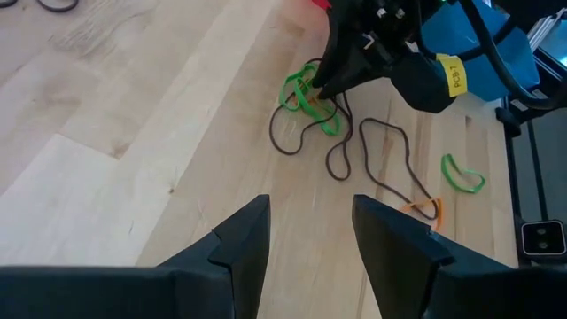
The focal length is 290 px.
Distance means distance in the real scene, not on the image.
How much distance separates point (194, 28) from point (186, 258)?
28.9 centimetres

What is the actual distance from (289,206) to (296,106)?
0.359 feet

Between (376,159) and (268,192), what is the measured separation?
0.466 ft

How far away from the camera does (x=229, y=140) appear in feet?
0.866

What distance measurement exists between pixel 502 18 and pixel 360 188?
0.426 m

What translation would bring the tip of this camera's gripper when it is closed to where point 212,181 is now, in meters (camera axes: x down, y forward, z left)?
(-0.003, 0.134, 0.073)

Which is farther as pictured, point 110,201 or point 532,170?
point 532,170

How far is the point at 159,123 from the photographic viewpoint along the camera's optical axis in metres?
0.243

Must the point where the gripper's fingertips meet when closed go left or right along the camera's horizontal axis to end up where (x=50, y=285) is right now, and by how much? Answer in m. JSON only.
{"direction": "left", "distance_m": 0.039}

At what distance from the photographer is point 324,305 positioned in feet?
0.802

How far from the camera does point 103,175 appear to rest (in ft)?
0.694

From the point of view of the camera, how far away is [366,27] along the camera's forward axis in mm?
252

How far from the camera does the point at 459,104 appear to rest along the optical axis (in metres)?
0.445

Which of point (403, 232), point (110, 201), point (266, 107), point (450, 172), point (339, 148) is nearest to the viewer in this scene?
point (403, 232)

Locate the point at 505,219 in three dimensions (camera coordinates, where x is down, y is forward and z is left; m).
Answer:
(0.078, 0.390, -0.301)

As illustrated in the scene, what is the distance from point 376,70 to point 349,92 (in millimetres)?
110

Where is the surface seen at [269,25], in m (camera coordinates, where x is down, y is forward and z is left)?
(-0.162, 0.339, 0.019)

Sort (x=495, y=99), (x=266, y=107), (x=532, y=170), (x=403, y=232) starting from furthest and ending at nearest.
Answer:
(x=532, y=170) → (x=495, y=99) → (x=266, y=107) → (x=403, y=232)

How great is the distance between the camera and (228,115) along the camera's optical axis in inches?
10.74

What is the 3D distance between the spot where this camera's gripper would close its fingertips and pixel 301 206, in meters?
0.162

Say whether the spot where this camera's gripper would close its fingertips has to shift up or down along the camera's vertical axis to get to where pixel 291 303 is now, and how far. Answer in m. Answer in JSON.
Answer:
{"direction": "down", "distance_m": 0.097}

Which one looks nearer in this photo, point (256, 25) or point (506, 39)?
point (256, 25)

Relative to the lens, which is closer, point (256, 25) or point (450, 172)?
point (256, 25)

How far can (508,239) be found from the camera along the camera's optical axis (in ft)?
1.239

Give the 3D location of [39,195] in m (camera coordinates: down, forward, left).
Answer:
(0.022, 0.192, 0.166)

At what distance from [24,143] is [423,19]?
314mm

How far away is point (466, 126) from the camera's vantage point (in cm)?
43.2
